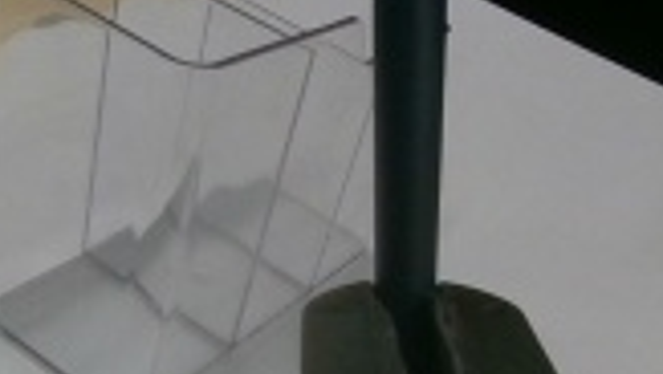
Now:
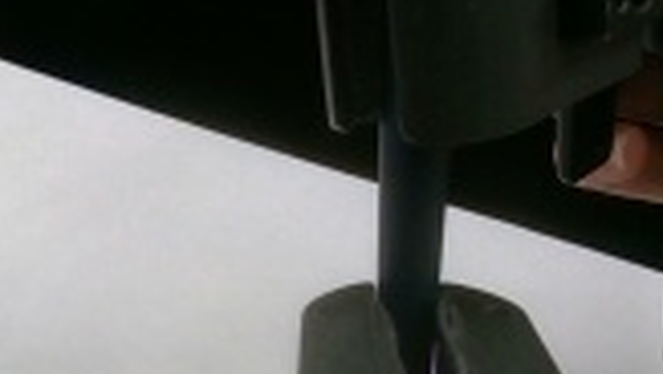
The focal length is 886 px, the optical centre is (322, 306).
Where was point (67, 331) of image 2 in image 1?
[514, 210]
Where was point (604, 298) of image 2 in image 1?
out of view
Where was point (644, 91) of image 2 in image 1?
out of view
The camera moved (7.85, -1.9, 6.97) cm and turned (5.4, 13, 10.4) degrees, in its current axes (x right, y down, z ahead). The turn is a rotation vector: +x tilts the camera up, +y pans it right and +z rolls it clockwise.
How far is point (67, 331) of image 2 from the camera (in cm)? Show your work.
In image 1: (514, 210)
Lens distortion: small
With the camera's turn undone = (514, 210) rotated by (-5.4, -13, -10.4) degrees = (298, 281)
Shift in x = 298 − 67 = 231 px
Pixels from centre = 298 − 322 = -24 px
Depth = (focal length × move right − pixels from centre × move ahead) ÷ shift = (886 × 7.85 − (-24) × 6.97) ÷ 231 = (6955.1 − (-167.28)) ÷ 231 = 7122.38 ÷ 231 = 30.8 cm
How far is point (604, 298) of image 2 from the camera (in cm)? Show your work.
In image 1: out of view, so can't triangulate
Depth ≈ 43.7 cm
